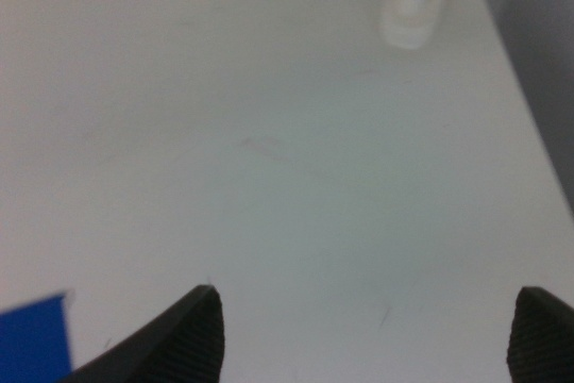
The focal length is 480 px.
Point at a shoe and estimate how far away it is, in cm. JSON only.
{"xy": [409, 22], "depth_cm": 42.5}
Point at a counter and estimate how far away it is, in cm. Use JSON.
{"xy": [320, 160], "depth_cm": 40.8}
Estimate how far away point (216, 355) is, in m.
0.11
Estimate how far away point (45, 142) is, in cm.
42.4
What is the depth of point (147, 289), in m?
0.39
